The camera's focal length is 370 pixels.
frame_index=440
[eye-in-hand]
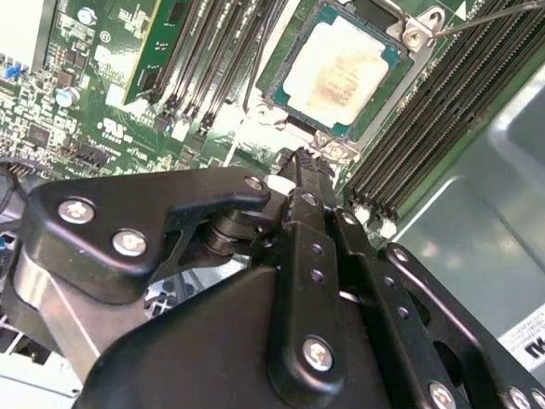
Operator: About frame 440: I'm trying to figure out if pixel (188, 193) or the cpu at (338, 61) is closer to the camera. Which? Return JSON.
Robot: {"value": "pixel (188, 193)"}
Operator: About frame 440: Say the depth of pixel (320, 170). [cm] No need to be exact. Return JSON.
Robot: {"value_cm": 16}
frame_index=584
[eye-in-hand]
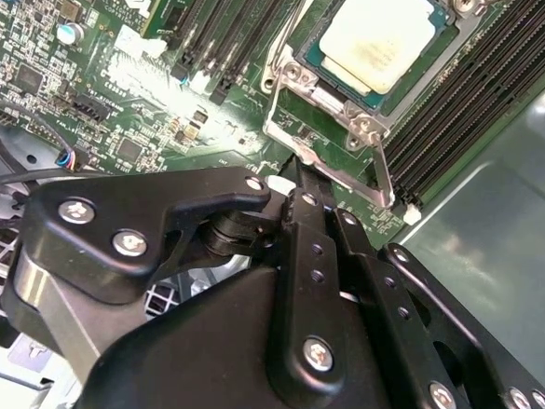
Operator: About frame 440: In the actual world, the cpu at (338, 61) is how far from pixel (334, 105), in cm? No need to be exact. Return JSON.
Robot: {"value_cm": 2}
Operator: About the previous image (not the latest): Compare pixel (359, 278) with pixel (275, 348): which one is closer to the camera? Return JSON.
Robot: {"value": "pixel (275, 348)"}
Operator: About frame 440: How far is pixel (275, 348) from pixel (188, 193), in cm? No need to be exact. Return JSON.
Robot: {"value_cm": 5}
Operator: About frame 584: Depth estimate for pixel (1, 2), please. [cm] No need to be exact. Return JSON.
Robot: {"value_cm": 17}
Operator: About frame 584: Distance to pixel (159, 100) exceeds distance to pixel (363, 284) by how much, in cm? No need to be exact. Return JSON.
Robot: {"value_cm": 10}
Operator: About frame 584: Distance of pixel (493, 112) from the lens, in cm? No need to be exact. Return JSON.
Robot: {"value_cm": 19}
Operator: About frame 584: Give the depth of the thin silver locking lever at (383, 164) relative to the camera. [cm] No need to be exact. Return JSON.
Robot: {"value_cm": 19}
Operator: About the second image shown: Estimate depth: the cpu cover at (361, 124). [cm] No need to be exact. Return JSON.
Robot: {"value_cm": 19}
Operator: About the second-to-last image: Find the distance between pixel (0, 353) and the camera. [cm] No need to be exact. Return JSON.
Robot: {"value_cm": 21}
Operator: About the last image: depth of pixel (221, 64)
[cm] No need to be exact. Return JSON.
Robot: {"value_cm": 18}
